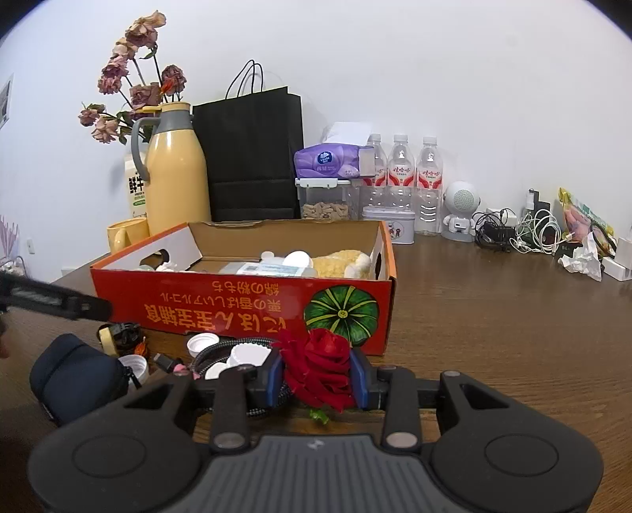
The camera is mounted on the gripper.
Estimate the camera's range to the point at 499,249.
Approximately 0.536 m.
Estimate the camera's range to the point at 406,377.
Approximately 0.089 m.
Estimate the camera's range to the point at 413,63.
Approximately 0.515 m.
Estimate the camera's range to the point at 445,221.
Approximately 0.627 m.
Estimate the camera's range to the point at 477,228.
Approximately 0.605 m.
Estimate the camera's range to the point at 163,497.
Approximately 0.036 m.
